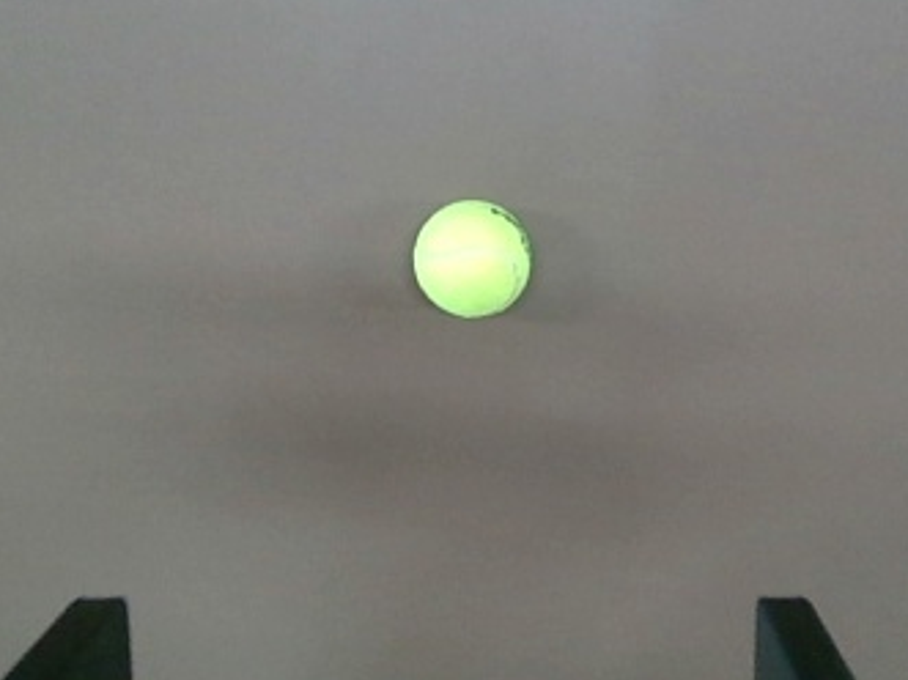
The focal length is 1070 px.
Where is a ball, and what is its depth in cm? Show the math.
Position in the image: (473, 261)
Edges: (412, 260), (533, 260)
Span in the image = 533 - 412 = 121 px
True span ≈ 6.7 cm
Distance from the camera = focal length * true span / span in the image = 1070 * 6.7 / 121 = 59.2 cm
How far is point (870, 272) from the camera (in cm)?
64.5
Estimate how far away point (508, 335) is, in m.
0.643
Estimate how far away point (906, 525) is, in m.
0.673
